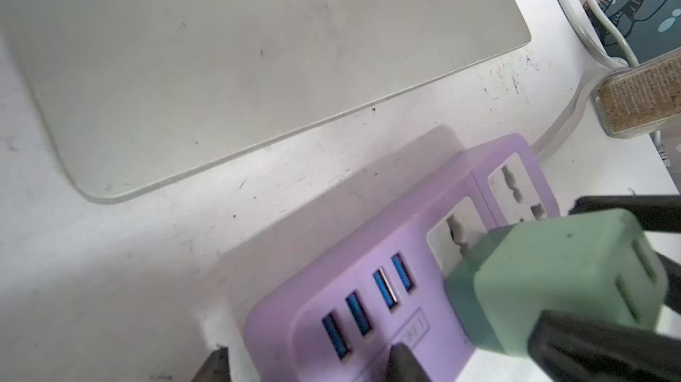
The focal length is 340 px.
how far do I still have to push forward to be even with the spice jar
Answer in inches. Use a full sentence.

Along where the gripper points, the separation between its tips and the spice jar is 8.4 in.

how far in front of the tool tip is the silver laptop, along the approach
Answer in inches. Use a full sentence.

Along the gripper's pointing direction, the silver laptop lies ahead of the fingertips by 2.7 in.

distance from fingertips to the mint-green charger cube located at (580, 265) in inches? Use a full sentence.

The mint-green charger cube sits 3.0 in from the gripper's fingertips.

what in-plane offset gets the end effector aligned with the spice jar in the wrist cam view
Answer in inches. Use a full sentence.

Aiming the tool tip at the spice jar without moving forward requires 11.7 in right and 1.1 in up.

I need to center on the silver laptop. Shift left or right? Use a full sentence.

Relative to my fingers, the silver laptop is on my left.

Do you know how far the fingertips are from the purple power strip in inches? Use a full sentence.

The straight-line distance between the gripper tips and the purple power strip is 0.4 in.

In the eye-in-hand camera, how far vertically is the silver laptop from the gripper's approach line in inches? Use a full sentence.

In the tool frame, the silver laptop's up/down displacement from the approach line is 3.2 in up.

